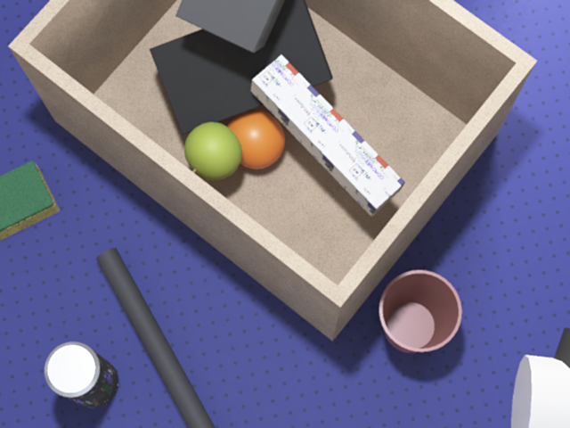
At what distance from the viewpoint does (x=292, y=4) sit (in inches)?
47.14

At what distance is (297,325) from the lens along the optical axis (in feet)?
4.08

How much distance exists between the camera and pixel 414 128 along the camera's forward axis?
1.29 metres

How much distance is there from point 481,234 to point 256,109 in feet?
0.93

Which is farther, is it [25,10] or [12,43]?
[25,10]

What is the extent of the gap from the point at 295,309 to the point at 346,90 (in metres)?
0.26

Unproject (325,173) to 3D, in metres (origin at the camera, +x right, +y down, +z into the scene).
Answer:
(0.045, -0.045, 1.283)

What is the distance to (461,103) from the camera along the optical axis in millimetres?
1256

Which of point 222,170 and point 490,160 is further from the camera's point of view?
point 490,160

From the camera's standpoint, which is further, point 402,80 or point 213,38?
point 402,80

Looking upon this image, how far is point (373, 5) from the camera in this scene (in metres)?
1.20

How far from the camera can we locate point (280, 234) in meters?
1.27

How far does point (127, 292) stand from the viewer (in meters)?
1.23

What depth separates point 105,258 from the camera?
1239 millimetres

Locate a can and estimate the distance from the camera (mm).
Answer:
(81, 374), 1100 mm

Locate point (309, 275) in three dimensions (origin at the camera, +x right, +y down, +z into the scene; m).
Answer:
(0.022, 0.055, 1.035)

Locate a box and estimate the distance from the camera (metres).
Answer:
[229,70], 1.213 metres

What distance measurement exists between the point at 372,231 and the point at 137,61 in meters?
0.33

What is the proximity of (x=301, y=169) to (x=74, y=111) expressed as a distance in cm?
27.1
